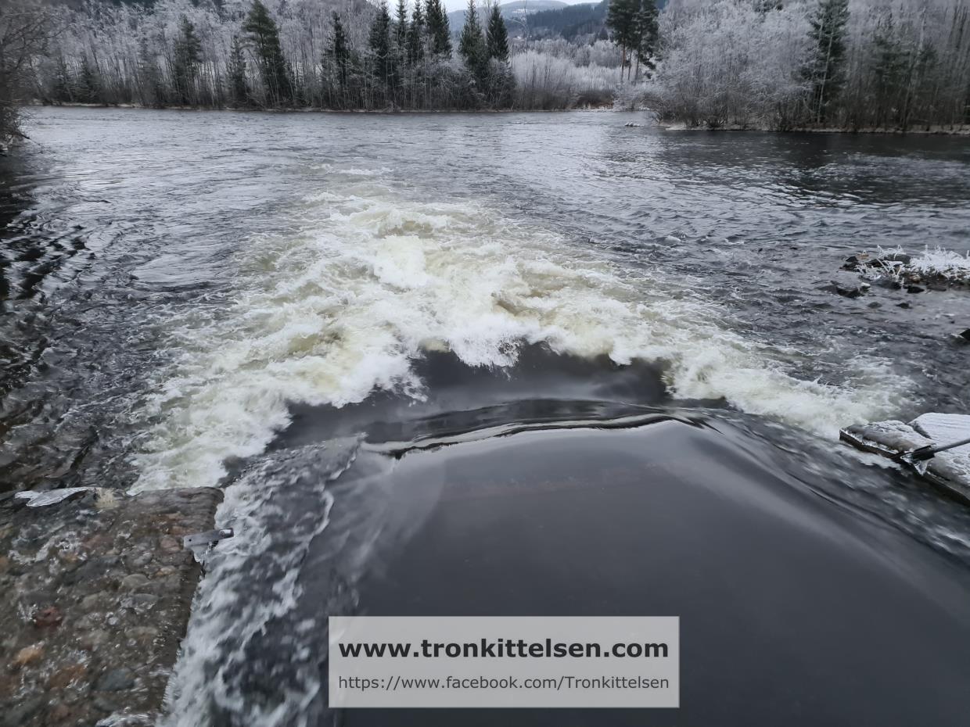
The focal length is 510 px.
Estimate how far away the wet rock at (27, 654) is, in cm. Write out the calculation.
Edge pixels: (12, 661), (43, 648)
True size ≈ 14.3 cm
Size in the image = √((43 - 12)² + (661 - 648)²) = 34 px
Depth = focal length · true size / size in the image = 510 · 14.3 / 34 = 214.5 cm
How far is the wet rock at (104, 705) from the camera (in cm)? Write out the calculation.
Edge pixels: (94, 699), (119, 709)
True size ≈ 10.7 cm
Size in the image = √((119 - 94)² + (709 - 699)²) = 27 px
Depth = focal length · true size / size in the image = 510 · 10.7 / 27 = 202.1 cm
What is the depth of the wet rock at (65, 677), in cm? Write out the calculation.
Edge pixels: (48, 684), (87, 668)
True size ≈ 17.2 cm
Size in the image = √((87 - 48)² + (684 - 668)²) = 42 px
Depth = focal length · true size / size in the image = 510 · 17.2 / 42 = 208.9 cm
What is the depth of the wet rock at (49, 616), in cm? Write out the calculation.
Edge pixels: (32, 619), (63, 615)
True size ≈ 14.2 cm
Size in the image = √((63 - 32)² + (619 - 615)²) = 31 px
Depth = focal length · true size / size in the image = 510 · 14.2 / 31 = 233.6 cm
